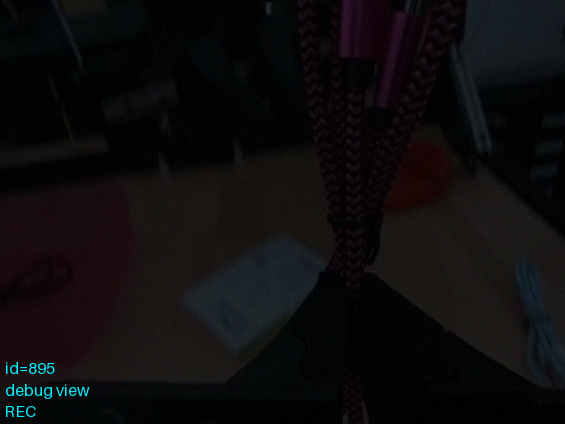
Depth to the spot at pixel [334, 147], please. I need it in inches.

3.7

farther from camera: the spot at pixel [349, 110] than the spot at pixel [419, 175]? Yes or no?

no

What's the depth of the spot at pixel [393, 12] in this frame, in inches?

3.3

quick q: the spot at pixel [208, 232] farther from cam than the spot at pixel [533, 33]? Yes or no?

no

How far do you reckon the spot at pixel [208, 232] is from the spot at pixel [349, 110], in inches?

16.2

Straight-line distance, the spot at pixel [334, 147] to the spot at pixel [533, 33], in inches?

28.3

